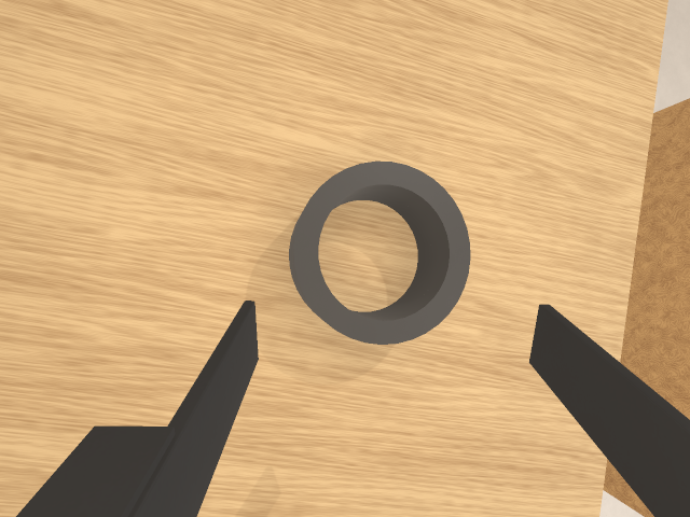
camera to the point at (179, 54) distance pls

24.4 cm

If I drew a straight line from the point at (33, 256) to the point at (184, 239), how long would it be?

8.3 cm

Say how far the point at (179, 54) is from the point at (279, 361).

20.4 cm

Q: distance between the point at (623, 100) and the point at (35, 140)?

41.5 cm

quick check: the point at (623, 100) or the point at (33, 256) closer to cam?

the point at (33, 256)

